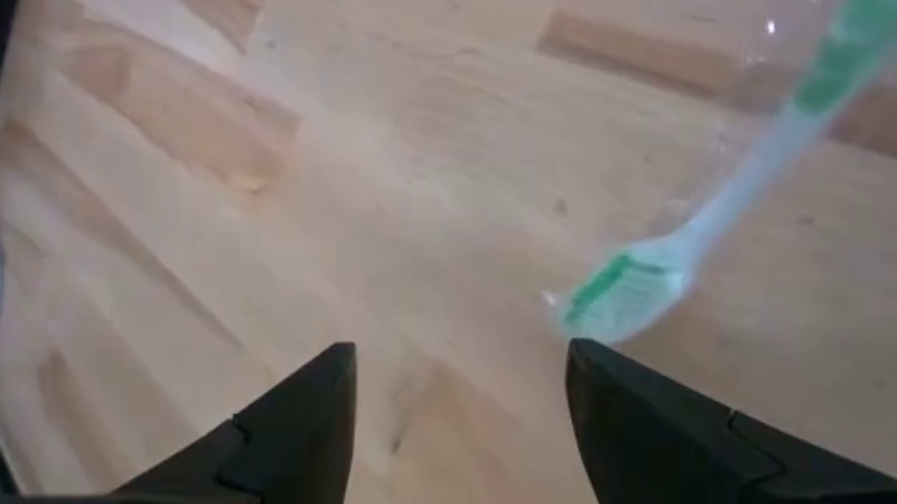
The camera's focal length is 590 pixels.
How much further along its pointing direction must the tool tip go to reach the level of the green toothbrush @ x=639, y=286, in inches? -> 1.1 in.
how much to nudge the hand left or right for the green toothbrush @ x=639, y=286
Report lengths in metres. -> Right 0.040 m.
